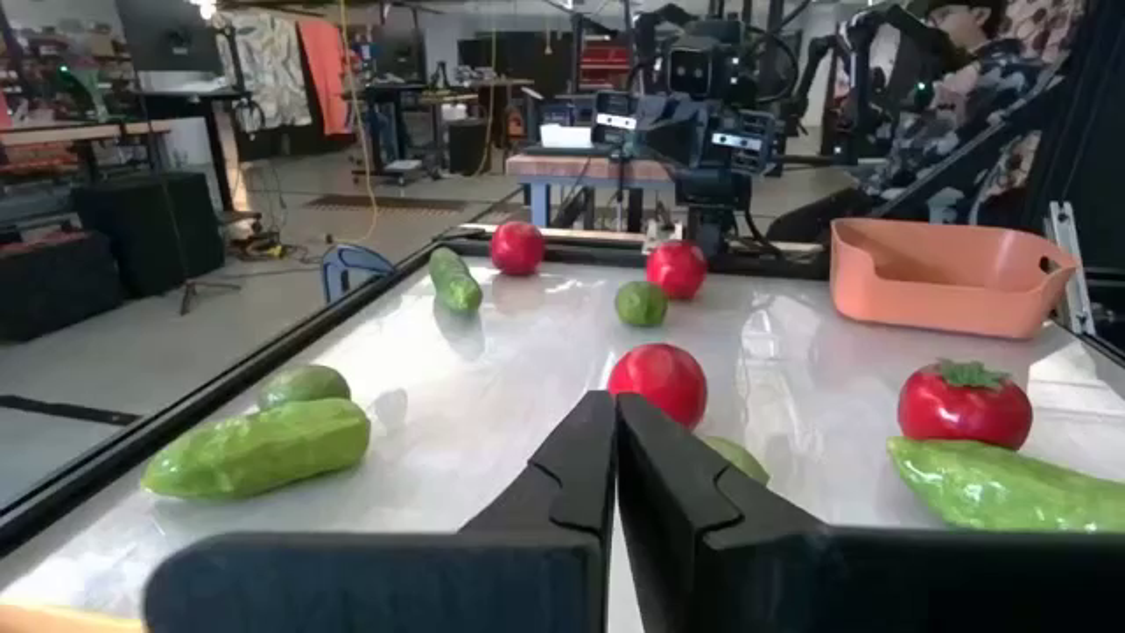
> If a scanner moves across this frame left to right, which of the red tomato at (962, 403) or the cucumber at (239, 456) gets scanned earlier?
The cucumber
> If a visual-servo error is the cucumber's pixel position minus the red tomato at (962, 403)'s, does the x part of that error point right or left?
Left
